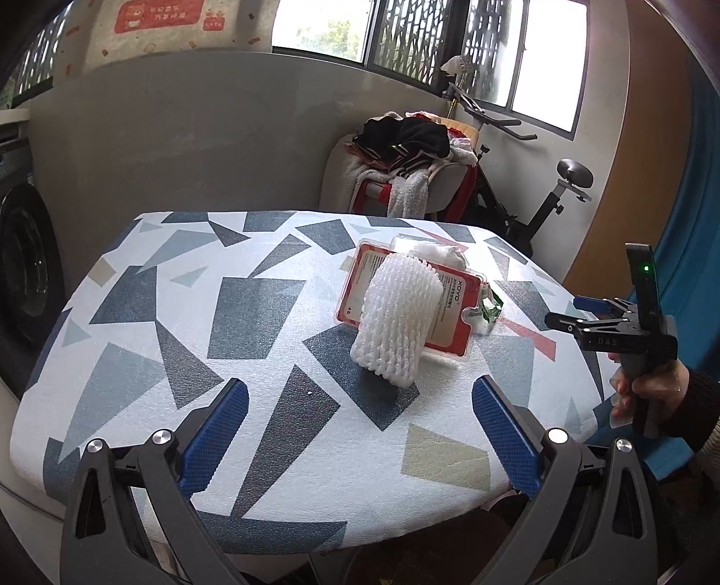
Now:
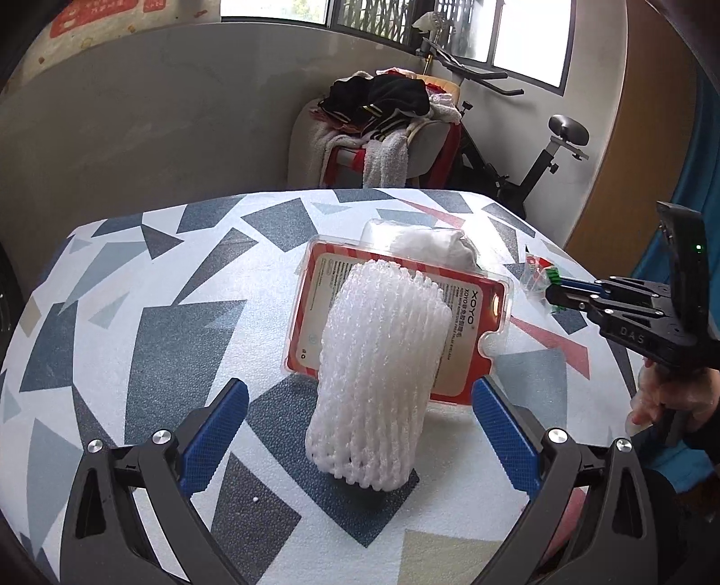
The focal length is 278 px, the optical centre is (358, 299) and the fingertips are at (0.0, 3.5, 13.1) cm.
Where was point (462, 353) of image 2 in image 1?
[450, 318]
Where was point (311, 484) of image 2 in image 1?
[348, 387]
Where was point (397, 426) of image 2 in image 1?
[408, 340]
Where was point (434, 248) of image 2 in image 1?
[437, 254]
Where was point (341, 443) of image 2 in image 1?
[374, 346]
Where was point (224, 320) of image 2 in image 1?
[290, 290]
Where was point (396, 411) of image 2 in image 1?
[407, 331]
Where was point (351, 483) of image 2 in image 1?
[377, 374]
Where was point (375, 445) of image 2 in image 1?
[394, 349]
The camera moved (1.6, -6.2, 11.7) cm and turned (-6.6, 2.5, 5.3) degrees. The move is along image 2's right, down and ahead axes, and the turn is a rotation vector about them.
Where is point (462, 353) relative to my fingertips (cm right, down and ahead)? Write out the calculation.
In image 1: (450, 318)
Lens distortion: small
Corrected for the turn = (450, 318) rotated by (6.6, -2.5, -5.3) degrees = (437, 278)
Disparity in y = 278 − 353 = -75 px
Pixels from centre = 278 − 299 = -21 px
Depth = (focal length × move down − pixels from centre × move ahead) ÷ disparity = (278 × (-6.2) − (-21) × 11.7) ÷ (-75) = (-1723.6 − (-245.7)) ÷ (-75) = -1477.9 ÷ (-75) = 19.7 cm
Right of the camera ≈ 7.9 cm
Down from the camera ≈ 4.0 cm
From the fingertips = (right, down, depth) − fingertips = (7.9, 4.0, 19.7) − (0.0, 3.5, 13.1) = (7.9, 0.5, 6.6) cm
If I closed now, would that point be between the fingertips? no
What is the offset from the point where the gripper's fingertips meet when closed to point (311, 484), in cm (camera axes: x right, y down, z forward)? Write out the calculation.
In image 1: (348, 387)
Lens distortion: too large to triangulate
Depth by eye ≈ 14.4 cm
Right of the camera ≈ -2.9 cm
Down from the camera ≈ 11.6 cm
From the fingertips = (right, down, depth) − fingertips = (-2.9, 11.6, 14.4) − (0.0, 3.5, 13.1) = (-2.9, 8.1, 1.3) cm
If I closed now, would that point be between the fingertips? no
